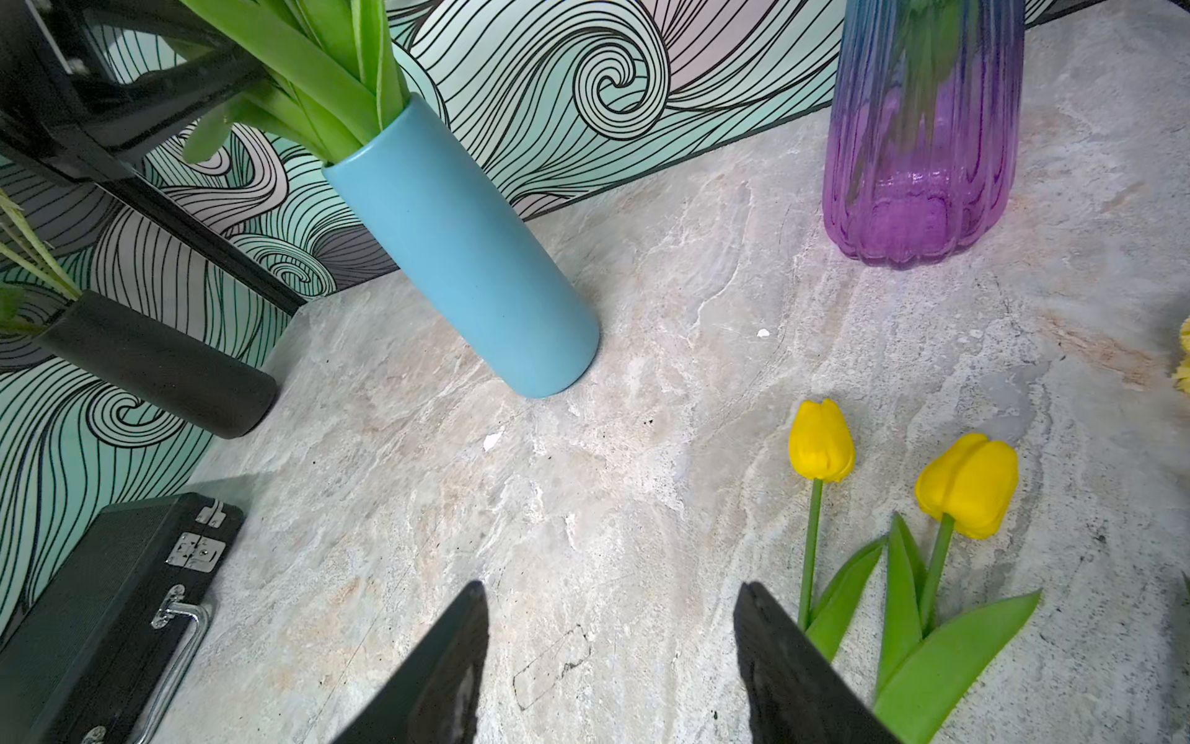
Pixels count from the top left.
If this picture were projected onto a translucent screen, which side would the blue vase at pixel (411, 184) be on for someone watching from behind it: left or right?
right
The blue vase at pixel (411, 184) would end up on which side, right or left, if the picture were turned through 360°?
left
